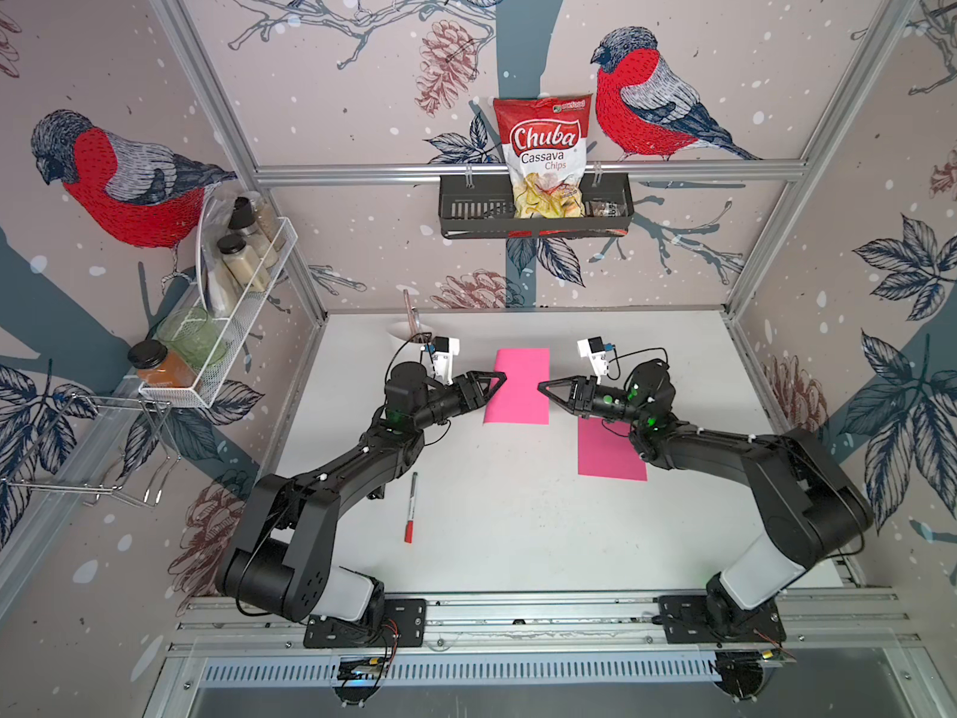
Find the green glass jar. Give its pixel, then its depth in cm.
(192, 332), 70.4 cm
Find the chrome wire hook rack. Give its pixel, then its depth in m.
(172, 421), 0.755 m
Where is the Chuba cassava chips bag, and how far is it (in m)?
(543, 138), 0.813 m
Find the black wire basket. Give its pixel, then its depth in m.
(468, 203), 0.964 m
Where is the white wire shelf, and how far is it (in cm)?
(243, 243), 77.3 cm
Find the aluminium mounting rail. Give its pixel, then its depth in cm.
(217, 627), 75.9 cm
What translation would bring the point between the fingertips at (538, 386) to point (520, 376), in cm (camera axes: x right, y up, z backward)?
-3.3, 1.8, -1.0
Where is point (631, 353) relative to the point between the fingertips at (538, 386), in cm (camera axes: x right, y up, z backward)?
16.5, 6.1, 2.2
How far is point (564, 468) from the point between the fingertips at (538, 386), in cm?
23.5
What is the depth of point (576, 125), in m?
0.816
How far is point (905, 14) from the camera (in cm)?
72.7
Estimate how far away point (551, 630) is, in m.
0.740
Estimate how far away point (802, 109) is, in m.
0.876
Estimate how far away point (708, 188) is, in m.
1.025
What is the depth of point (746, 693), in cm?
68.5
